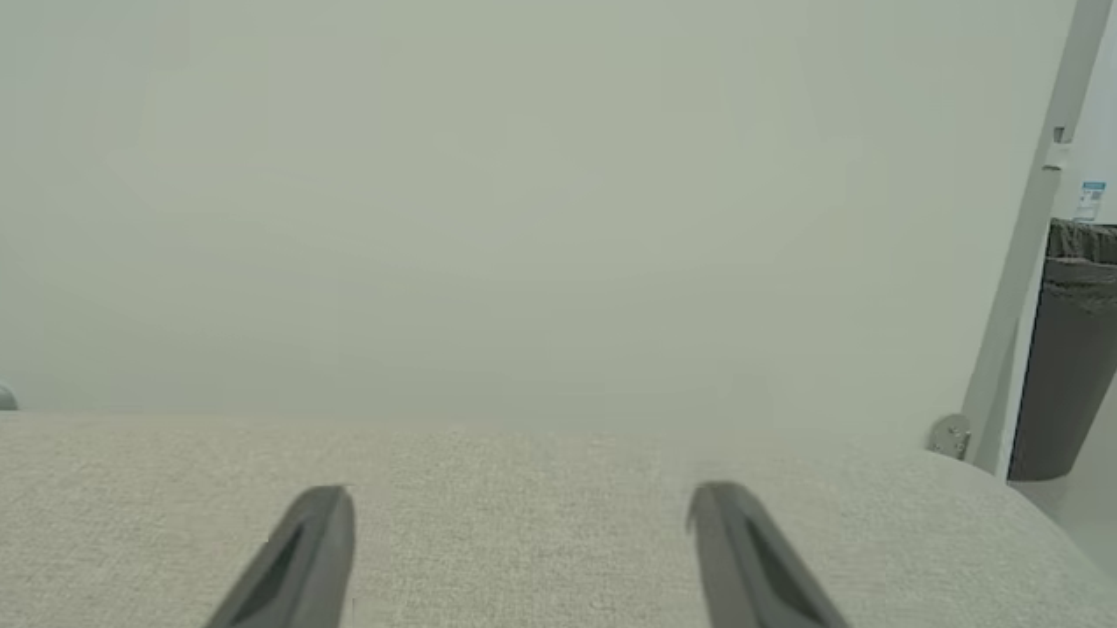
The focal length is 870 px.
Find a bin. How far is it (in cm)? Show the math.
Location: (1100, 339)
Opposite edges: (1076, 460), (1115, 230)
Size in pixels = √((1115 - 1076)² + (460 - 230)²) = 233 px
Actual size ≈ 32.9 cm
Depth = focal length · actual size / size in pixels = 870 · 32.9 / 233 = 122.8 cm
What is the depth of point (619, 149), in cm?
70.1
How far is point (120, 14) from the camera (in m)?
0.667
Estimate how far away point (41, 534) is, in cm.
36.0
